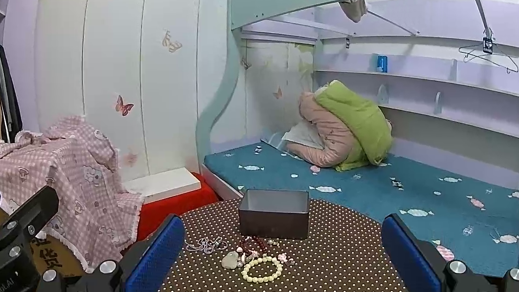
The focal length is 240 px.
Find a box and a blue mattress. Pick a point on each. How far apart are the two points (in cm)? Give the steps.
Box: at (268, 214), depth ~ 47.1 cm
Blue mattress: at (471, 217), depth ~ 89.4 cm
Offset in the image plane ~ 97.4 cm
Depth offset = 89.4 - 47.1 = 42.3 cm
Total distance = sqrt(offset in the image plane**2 + depth offset**2) = sqrt(97.4**2 + 42.3**2) = 106.2 cm
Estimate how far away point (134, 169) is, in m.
1.41
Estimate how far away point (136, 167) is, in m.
1.42
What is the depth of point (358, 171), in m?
1.50
